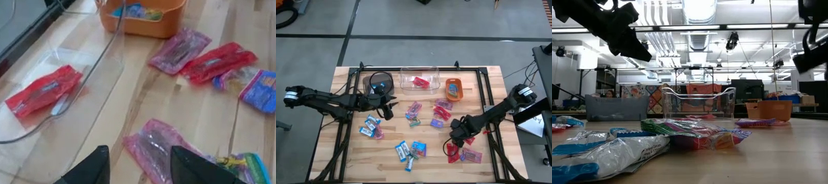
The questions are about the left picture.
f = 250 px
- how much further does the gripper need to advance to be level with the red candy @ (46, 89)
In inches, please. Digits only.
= 10.2
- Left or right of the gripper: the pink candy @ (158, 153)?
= right
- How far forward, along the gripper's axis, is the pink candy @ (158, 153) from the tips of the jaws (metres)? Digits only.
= 0.161
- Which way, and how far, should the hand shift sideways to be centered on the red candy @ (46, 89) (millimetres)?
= left by 114
